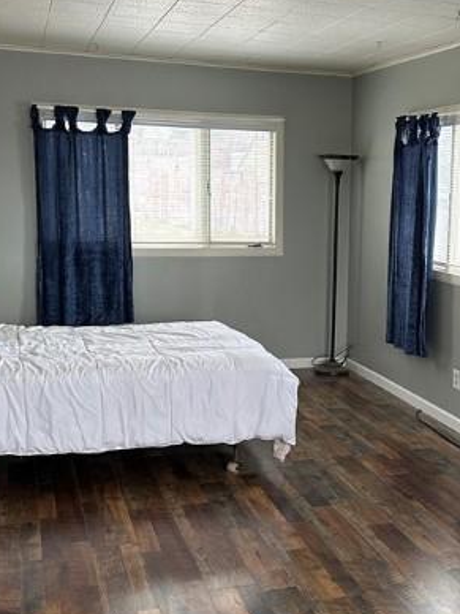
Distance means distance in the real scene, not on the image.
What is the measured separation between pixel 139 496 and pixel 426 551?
145 cm

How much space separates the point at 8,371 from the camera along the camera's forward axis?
4000 mm

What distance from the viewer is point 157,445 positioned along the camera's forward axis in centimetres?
411

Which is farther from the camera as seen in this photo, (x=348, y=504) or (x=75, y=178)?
(x=75, y=178)

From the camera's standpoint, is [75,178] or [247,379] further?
[75,178]

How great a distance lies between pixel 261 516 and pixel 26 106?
143 inches

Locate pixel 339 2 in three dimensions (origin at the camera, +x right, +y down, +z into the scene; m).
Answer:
(0.55, -1.54, 4.02)

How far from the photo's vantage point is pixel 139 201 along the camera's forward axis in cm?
631

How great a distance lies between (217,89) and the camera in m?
6.26

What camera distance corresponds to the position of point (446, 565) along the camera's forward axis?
10.6ft

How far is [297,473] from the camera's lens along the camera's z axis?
14.1ft

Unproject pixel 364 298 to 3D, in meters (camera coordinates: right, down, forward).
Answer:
(1.09, -0.07, 6.43)

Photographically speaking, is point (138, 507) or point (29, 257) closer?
point (138, 507)

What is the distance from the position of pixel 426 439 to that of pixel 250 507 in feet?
4.92

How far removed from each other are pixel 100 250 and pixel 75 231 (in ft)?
0.75

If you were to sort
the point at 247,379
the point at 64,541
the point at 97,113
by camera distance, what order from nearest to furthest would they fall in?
1. the point at 64,541
2. the point at 247,379
3. the point at 97,113

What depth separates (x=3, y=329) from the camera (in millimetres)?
5145

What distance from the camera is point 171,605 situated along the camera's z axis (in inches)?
116

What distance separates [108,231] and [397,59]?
2.46 metres

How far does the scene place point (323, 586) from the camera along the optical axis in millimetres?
3073

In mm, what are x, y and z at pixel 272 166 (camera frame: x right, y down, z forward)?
(352, -1134, 6506)

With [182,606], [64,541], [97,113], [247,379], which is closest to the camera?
[182,606]

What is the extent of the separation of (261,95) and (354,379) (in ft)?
7.78
